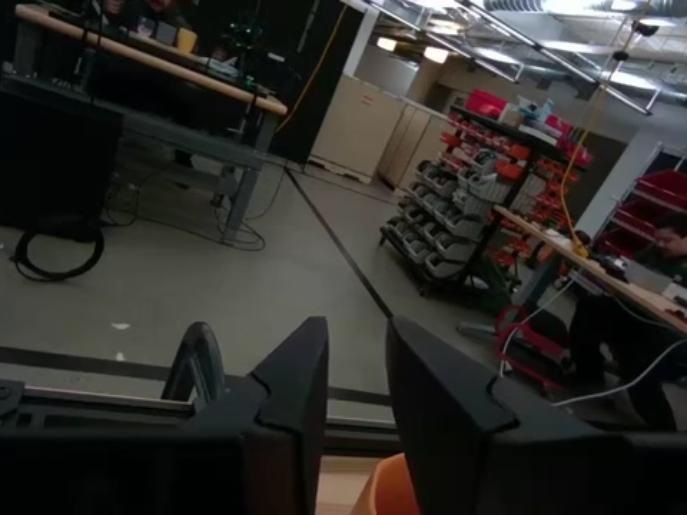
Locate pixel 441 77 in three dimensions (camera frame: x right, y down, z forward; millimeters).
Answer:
(1128, -2081, 5447)

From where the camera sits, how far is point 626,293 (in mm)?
2175

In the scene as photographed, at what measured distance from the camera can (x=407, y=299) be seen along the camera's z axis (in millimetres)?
3100

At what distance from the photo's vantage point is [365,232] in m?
3.952

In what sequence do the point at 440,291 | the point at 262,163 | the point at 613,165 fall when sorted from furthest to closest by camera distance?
the point at 613,165 > the point at 440,291 > the point at 262,163

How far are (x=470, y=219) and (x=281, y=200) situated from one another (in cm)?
146.7

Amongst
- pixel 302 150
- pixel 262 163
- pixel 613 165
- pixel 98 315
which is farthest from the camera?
pixel 613 165

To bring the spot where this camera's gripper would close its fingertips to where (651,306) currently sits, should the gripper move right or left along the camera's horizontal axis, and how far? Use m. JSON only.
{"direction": "right", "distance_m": 1.333}

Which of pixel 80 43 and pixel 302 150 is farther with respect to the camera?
pixel 302 150

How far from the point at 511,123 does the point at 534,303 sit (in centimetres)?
123.4

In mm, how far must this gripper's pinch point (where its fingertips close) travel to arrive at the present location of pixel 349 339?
2267

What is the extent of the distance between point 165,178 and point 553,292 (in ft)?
9.306

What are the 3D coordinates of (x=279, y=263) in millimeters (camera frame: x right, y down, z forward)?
(-383, 39, 2748)

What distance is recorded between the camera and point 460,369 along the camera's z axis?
7.8 centimetres

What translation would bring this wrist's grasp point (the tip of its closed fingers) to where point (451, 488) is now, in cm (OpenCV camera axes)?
(1.3, 1.5, -4.0)

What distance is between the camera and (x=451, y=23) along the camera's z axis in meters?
5.192

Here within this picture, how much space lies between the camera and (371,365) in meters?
2.214

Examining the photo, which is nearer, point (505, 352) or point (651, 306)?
point (651, 306)

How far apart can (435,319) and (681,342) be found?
1285mm

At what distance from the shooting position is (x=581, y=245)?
276.3cm

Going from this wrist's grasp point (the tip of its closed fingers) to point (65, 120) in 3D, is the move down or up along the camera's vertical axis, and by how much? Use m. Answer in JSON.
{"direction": "up", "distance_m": 0.574}

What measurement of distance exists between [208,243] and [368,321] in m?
1.001

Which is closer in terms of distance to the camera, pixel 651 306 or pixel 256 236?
pixel 651 306

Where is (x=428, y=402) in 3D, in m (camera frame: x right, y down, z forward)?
(0.014, 0.024, 0.078)

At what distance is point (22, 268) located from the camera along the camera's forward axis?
1.730 meters

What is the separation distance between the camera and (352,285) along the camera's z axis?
115.34 inches

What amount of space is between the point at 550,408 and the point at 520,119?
349.9cm
